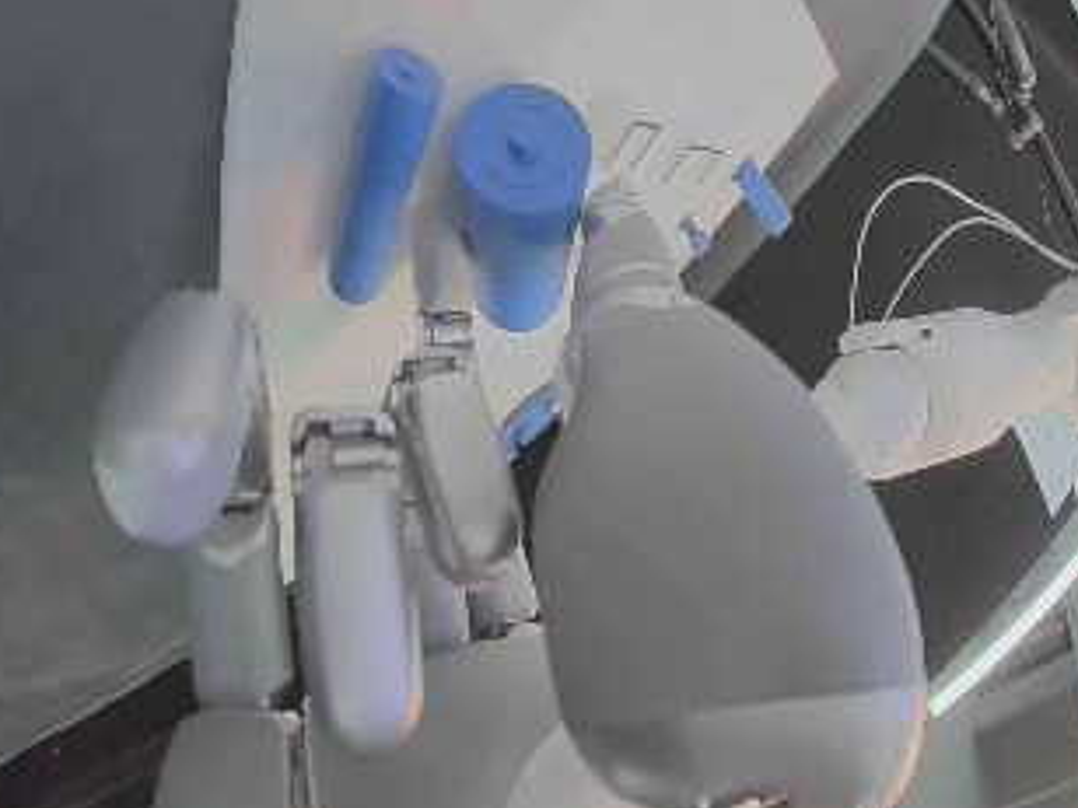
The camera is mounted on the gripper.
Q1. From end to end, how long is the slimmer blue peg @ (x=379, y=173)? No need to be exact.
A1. roughly 0.05 metres

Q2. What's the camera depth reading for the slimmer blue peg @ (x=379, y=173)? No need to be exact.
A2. roughly 0.09 metres

